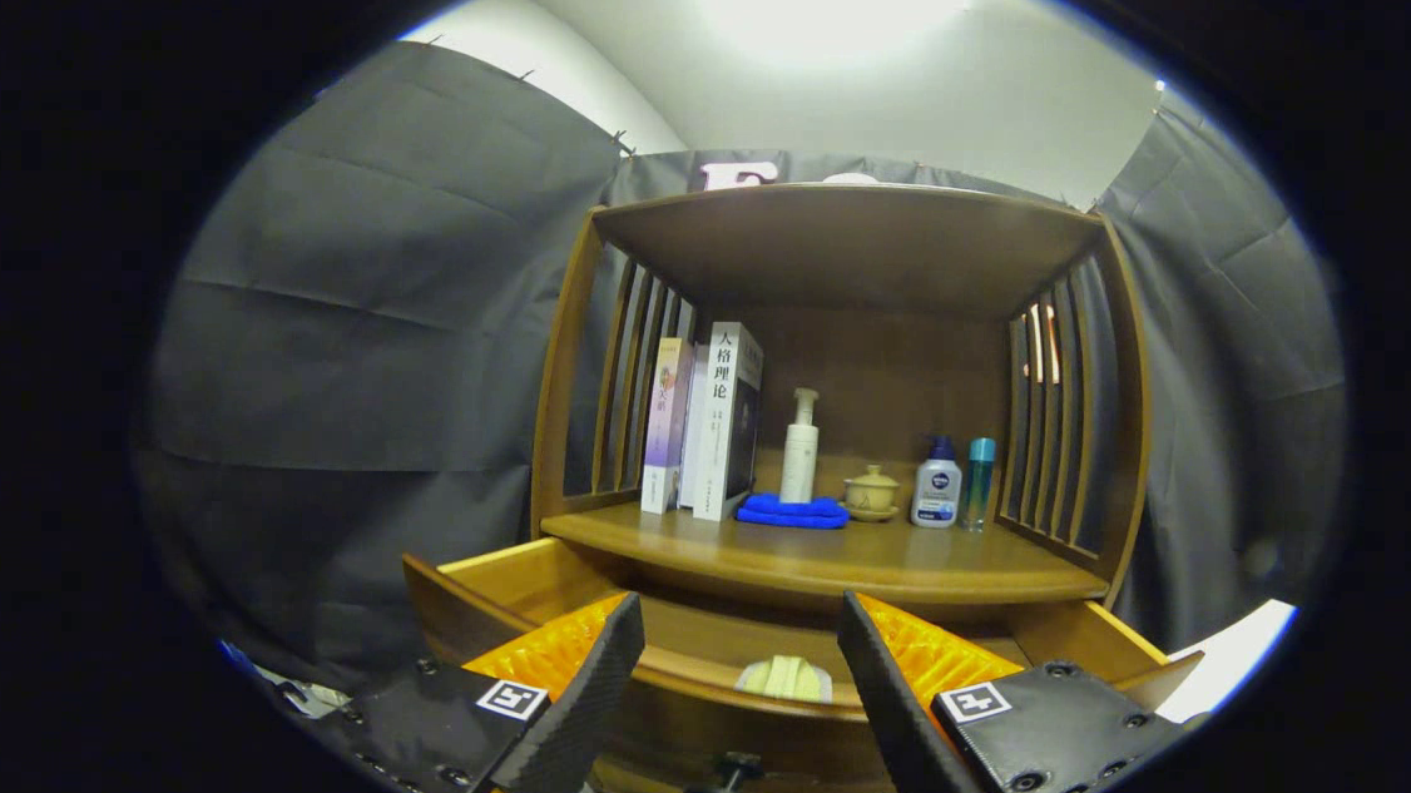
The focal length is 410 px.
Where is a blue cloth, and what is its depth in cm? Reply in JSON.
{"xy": [762, 510], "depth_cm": 48.5}
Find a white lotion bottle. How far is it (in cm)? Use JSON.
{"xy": [801, 431], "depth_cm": 54.4}
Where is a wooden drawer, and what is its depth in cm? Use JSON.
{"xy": [484, 598], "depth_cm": 20.5}
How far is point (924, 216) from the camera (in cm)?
32.5
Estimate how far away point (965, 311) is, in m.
0.558
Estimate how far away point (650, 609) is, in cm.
42.1
